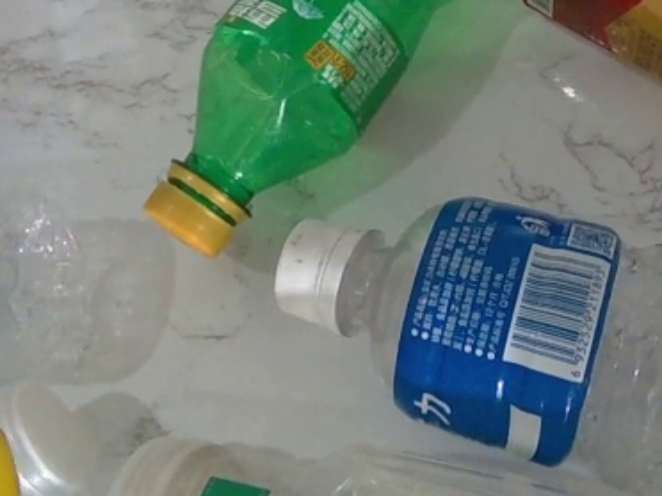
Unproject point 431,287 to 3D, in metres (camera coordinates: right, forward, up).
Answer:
(0.024, 0.169, -0.009)

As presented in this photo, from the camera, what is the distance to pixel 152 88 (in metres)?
0.297

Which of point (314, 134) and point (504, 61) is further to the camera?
point (504, 61)

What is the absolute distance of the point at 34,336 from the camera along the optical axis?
0.880ft

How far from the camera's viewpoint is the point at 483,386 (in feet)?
0.542

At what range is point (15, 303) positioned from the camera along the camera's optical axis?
27.6cm

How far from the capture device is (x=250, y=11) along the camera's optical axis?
221mm

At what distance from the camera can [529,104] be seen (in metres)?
0.249

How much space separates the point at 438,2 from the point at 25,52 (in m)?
0.198

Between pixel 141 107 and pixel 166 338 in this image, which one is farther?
pixel 141 107

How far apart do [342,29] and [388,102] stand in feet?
0.176

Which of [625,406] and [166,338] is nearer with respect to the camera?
[625,406]

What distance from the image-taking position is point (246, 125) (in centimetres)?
22.3

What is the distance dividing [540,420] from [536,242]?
0.136 feet

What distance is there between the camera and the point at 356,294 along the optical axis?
19.5 centimetres

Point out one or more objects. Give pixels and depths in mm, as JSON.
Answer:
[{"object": "white-capped bottle", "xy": [499, 319], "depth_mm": 162}, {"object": "green bottle", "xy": [321, 52], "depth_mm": 214}]

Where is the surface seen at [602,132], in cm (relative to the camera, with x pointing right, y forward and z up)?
(9.4, 23.8, 4.0)

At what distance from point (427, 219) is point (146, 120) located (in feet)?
0.510
